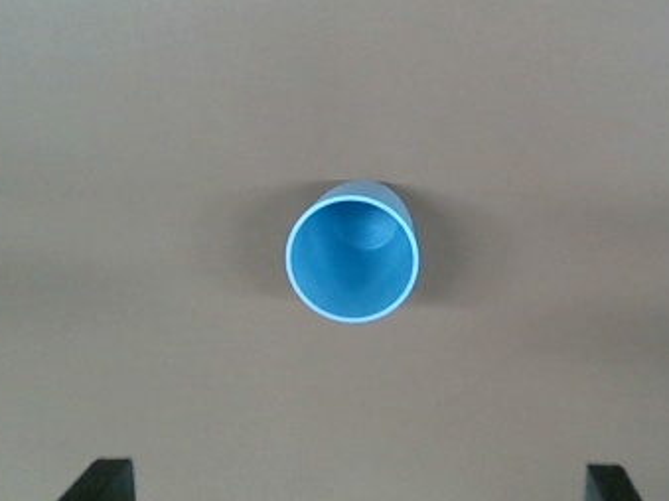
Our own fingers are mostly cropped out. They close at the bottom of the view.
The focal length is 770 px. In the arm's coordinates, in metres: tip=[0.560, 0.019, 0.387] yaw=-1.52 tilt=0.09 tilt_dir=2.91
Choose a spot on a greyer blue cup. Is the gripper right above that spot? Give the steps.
Greyer blue cup: pixel (354, 259)
Going straight down, the gripper lands at: (410, 178)
Error right in the image ≈ -0.040 m
Error up in the image ≈ -0.055 m
Image right, in the arm's axes = (cos(yaw), sin(yaw)) = (cos(-1.52), sin(-1.52)) = (0.051, -0.999)
Image up, in the arm's axes = (-sin(yaw), cos(yaw)) = (0.999, 0.051)
Move = error right * image right + error up * image up = -0.040 * (0.051, -0.999) + (-0.055) * (0.999, 0.051) = (-0.057, 0.037) m
Target = tip + move = (0.560, 0.019) + (-0.057, 0.037) = (0.503, 0.056) m
Length of the move = sqrt((-0.057)^2 + 0.037^2) = 0.068 m
Lined up (within 0.02 m)? 0.068 >= 0.02, so no
